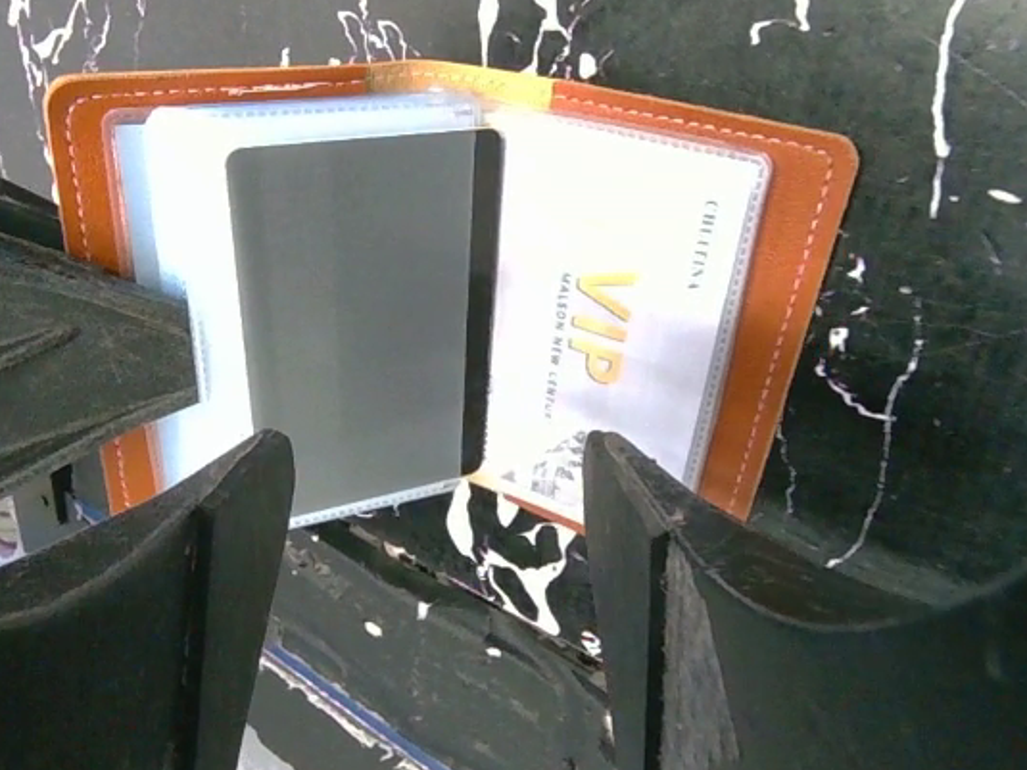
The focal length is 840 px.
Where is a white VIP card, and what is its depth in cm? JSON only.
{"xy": [628, 202], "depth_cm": 16.2}
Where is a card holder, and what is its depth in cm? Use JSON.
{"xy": [793, 164], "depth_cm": 14.8}
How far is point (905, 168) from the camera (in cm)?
14.1
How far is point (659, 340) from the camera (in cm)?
16.9
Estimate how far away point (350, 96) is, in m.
0.166
